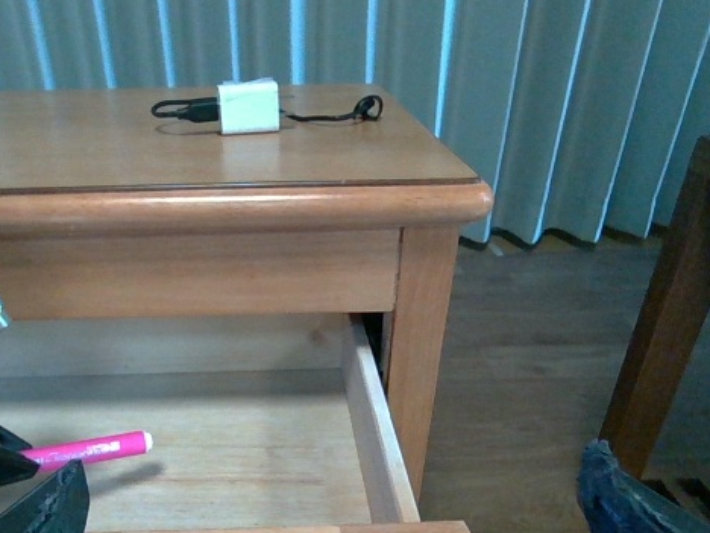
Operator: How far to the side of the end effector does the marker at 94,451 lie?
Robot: Something like 12.2cm to the left.
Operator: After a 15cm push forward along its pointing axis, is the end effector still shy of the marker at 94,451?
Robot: Yes.
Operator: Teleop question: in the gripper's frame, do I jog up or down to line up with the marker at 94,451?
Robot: It's down.
